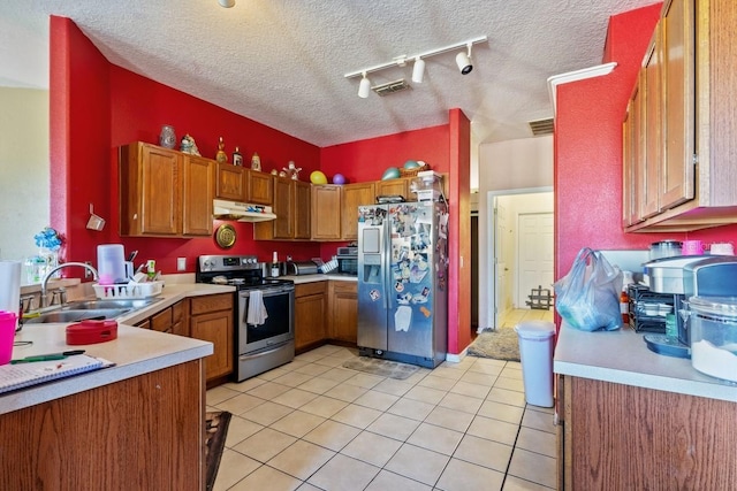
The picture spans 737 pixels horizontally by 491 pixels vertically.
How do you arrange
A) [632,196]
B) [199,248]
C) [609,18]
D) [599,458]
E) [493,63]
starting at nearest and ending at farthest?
[599,458], [632,196], [609,18], [493,63], [199,248]

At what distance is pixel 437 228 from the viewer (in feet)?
11.5

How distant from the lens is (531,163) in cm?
465

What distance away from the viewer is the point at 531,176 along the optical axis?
15.2ft

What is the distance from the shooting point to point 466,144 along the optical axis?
3918mm

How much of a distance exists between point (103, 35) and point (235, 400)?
2.83 m

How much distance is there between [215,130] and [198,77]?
2.16 ft

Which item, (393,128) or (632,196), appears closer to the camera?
(632,196)

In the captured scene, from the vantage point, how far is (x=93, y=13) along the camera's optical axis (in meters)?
2.11

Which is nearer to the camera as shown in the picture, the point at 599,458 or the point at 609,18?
the point at 599,458

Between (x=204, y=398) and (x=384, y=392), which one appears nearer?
(x=204, y=398)

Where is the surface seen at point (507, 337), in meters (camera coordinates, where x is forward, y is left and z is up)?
(4.53, -1.86, -1.24)

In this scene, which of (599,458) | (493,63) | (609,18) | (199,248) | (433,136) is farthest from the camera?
(433,136)

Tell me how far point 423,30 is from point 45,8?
7.73 ft

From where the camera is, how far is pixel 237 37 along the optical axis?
7.71ft

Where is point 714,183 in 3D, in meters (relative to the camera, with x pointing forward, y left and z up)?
(0.87, -0.89, 0.16)

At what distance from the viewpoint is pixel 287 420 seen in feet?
7.89

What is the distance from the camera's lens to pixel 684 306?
4.15ft

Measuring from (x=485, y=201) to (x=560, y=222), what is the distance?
2732 mm

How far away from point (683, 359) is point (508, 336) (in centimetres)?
365

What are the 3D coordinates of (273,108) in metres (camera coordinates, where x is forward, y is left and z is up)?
(3.59, 1.01, 1.46)

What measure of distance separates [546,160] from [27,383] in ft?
16.9

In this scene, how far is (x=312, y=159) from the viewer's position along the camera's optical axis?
4840mm
